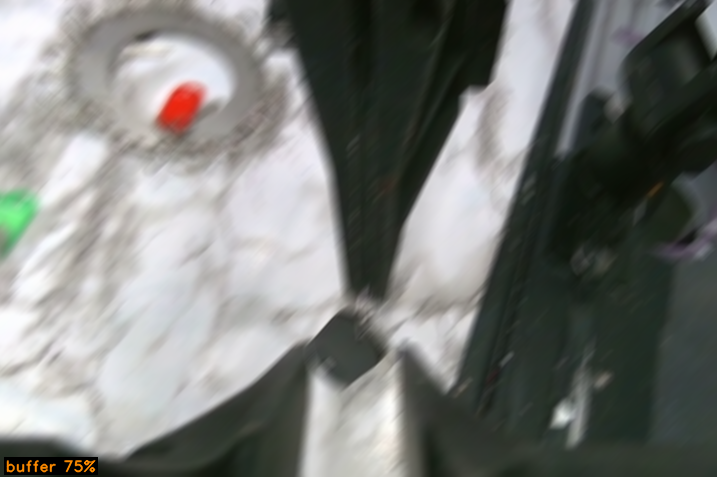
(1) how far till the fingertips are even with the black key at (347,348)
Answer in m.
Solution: 0.010 m
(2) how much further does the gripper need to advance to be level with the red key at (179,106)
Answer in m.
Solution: 0.253 m
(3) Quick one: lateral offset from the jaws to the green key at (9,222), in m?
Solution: left 0.217 m
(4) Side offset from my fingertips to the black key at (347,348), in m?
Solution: left 0.003 m
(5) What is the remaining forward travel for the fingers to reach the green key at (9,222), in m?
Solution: 0.148 m
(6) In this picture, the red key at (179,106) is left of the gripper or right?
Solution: left
